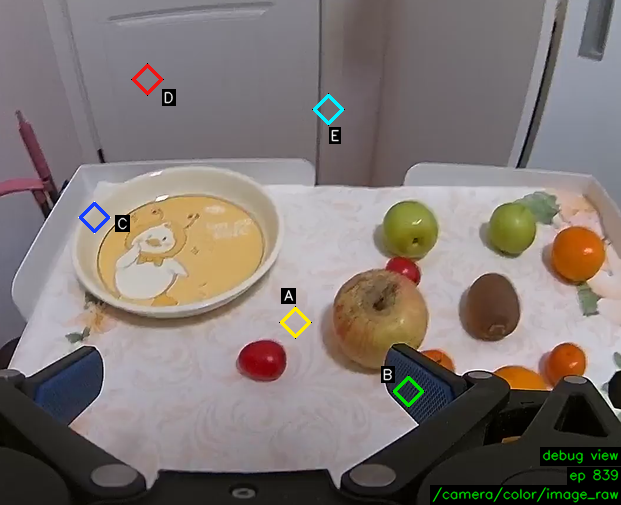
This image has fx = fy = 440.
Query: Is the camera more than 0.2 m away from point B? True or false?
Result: false
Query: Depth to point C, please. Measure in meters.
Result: around 0.392 m
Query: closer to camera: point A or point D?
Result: point A
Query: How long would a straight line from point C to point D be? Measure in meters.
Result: around 1.002 m
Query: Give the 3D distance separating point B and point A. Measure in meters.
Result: around 0.241 m
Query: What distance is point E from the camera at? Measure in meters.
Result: around 1.338 m
